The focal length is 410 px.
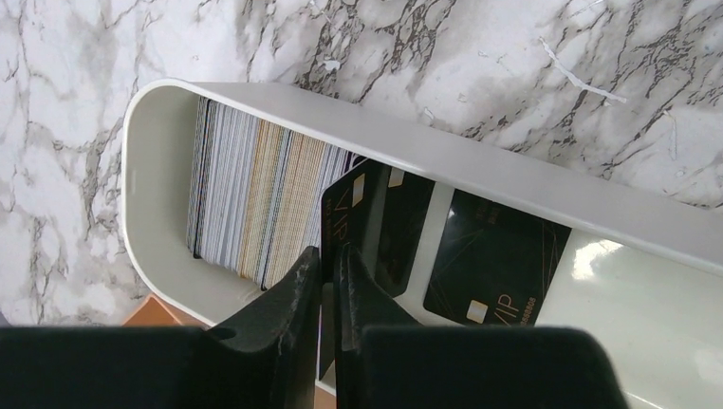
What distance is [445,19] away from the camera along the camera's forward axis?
186mm

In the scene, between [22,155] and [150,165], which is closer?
[150,165]

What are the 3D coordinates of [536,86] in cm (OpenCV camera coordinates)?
(7.6, -5.1, 17.8)

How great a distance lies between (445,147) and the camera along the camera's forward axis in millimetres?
160

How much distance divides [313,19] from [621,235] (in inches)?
6.79

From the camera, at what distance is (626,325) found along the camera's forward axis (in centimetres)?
18.7

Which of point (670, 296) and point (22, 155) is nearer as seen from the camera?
point (670, 296)

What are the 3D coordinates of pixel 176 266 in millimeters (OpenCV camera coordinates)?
(-89, 30, 195)

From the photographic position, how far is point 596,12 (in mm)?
163

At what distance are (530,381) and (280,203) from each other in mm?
160

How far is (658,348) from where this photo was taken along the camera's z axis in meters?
0.186

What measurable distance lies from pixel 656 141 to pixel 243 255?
18.7cm

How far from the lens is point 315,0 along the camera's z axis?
208mm

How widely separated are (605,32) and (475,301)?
0.131 meters

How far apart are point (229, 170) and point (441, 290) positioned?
122 millimetres

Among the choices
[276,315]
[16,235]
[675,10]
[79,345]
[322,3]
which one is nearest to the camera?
[79,345]

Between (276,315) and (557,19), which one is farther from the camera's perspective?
(557,19)

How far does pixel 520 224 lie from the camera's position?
188 mm

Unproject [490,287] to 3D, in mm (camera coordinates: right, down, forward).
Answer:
(63, 40, 203)

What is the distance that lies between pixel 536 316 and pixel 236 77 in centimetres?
20.6

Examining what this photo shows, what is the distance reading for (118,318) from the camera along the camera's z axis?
13.81 inches

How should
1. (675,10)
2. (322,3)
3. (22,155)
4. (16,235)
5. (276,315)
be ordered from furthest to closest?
(16,235), (22,155), (322,3), (675,10), (276,315)

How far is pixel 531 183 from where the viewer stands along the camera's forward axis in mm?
140
